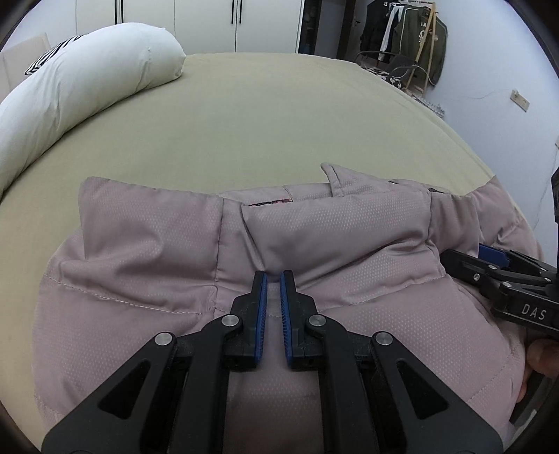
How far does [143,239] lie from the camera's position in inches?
5.08

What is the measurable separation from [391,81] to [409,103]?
45.57 inches

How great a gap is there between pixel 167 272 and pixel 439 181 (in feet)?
1.346

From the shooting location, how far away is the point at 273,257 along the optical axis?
132mm

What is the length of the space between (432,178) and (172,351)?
411 mm

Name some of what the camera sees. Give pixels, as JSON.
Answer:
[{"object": "olive bed", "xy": [280, 115]}]

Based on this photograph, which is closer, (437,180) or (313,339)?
(313,339)

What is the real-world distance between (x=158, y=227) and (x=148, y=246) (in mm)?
15

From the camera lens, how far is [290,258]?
13.3cm

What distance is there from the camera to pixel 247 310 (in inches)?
3.70

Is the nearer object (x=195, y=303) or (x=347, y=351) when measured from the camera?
(x=347, y=351)

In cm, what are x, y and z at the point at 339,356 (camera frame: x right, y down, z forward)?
(2.2, 4.3, 6.2)

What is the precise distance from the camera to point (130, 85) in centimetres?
32.2

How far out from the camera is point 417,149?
0.351 meters

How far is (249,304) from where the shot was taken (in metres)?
0.098

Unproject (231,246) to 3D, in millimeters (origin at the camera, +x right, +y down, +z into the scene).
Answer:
(-29, 11, 139)

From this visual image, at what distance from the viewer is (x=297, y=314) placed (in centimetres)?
9.2
